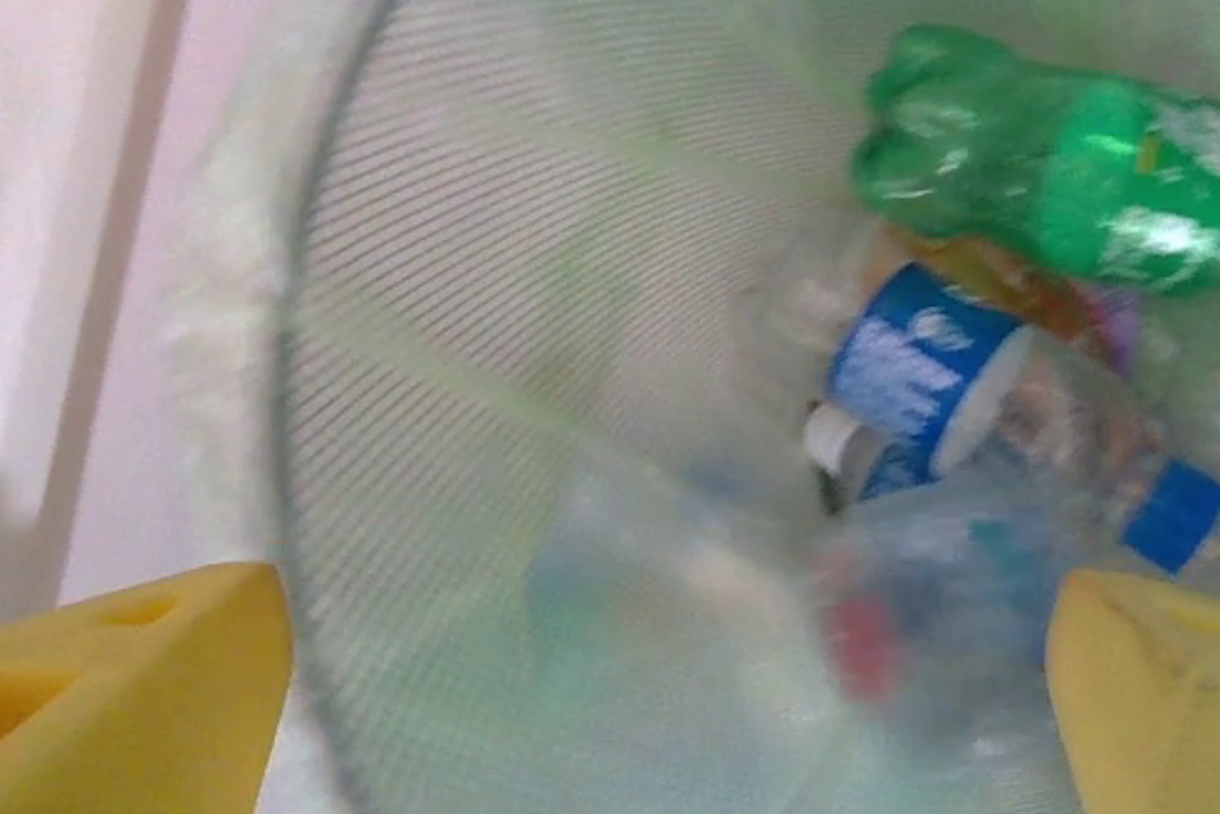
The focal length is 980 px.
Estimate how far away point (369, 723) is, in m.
0.175
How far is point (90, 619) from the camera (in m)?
0.077
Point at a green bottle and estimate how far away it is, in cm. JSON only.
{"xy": [1114, 179], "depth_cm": 25.4}
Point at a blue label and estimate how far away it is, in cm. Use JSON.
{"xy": [921, 342], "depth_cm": 29.8}
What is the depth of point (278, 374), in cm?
19.7
